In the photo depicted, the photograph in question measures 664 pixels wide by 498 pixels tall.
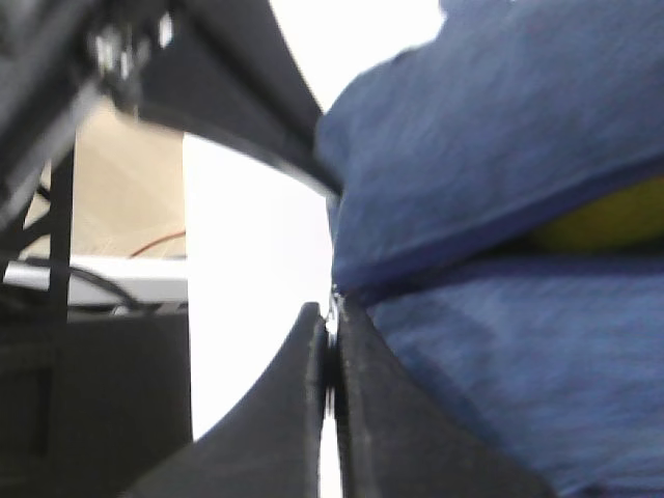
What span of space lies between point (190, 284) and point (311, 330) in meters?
0.264

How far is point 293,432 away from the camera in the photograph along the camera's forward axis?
2.72 inches

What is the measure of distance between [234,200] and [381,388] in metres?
0.289

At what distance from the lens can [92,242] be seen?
136.0cm

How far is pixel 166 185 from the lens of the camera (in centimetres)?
134.6

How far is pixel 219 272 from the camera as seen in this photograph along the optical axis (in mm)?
343

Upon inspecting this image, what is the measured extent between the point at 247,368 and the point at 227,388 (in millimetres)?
17

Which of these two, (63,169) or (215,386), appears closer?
(215,386)

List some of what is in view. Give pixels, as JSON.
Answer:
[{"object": "lemon", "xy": [602, 222]}]

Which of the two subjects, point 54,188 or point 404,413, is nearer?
point 404,413

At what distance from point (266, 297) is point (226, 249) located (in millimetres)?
45

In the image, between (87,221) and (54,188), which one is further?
(87,221)

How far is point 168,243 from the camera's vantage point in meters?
1.288

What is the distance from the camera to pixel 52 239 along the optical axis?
1.472ft

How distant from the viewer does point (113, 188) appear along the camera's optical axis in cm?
139.5

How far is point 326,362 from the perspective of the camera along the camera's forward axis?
0.317ft

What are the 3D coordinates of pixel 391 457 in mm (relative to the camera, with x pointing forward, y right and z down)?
(63, 7, 28)

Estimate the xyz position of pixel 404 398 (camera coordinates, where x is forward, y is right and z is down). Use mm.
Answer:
(78, 11, 26)
